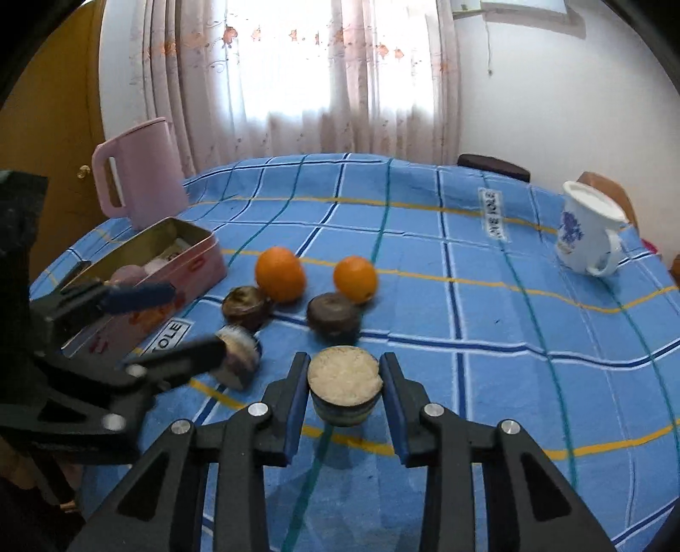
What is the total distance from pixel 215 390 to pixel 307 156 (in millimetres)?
413

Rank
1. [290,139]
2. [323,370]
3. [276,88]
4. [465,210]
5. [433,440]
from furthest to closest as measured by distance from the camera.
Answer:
[290,139] → [276,88] → [465,210] → [323,370] → [433,440]

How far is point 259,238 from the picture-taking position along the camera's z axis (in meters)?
0.311

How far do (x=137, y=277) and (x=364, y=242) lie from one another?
9.63 inches

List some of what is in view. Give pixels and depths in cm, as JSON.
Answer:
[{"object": "table", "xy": [510, 297], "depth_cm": 20.2}, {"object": "half fruit", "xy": [343, 389], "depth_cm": 10.3}]

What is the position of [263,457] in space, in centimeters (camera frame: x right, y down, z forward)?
(-2.4, 5.0, 6.5)

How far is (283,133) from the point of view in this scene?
1.113 metres

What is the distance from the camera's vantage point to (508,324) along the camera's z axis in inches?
6.98

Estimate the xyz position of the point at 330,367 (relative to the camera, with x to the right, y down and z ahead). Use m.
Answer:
(-0.005, 0.033, 0.111)

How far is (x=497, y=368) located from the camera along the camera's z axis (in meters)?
0.149

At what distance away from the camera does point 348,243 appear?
0.941 feet

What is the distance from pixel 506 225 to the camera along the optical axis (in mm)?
308

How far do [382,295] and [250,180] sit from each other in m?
0.369

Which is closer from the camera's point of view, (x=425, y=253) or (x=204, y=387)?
(x=204, y=387)

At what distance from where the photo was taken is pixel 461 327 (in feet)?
0.595

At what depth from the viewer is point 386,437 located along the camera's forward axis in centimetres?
12.6

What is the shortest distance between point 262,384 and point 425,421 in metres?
0.116

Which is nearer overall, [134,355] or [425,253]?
[134,355]
